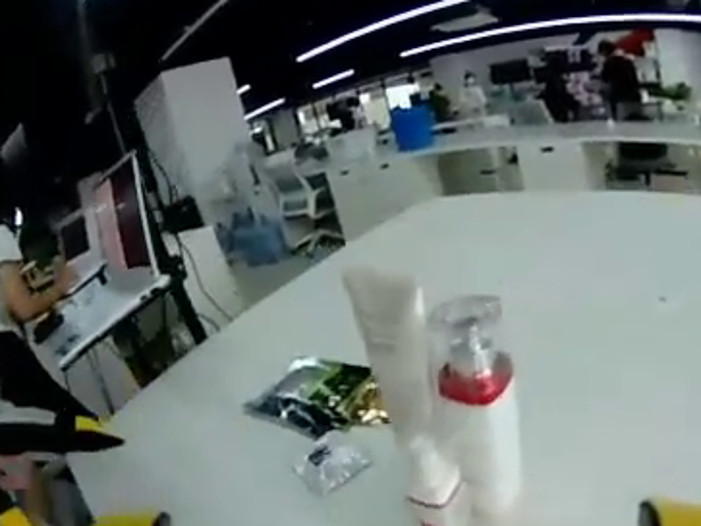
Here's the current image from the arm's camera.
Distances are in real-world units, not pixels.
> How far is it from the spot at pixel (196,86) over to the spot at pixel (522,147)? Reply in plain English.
The 3D distance between the spot at pixel (196,86) and the spot at pixel (522,147) comes to 3.80 m.
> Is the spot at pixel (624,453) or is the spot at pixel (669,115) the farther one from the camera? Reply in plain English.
Checking the spot at pixel (624,453) against the spot at pixel (669,115), the farther from the camera turns out to be the spot at pixel (669,115).
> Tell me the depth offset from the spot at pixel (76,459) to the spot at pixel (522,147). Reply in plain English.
The spot at pixel (522,147) is more remote from the camera than the spot at pixel (76,459) by 1.68 m.
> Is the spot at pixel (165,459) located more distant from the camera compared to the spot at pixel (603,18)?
No.
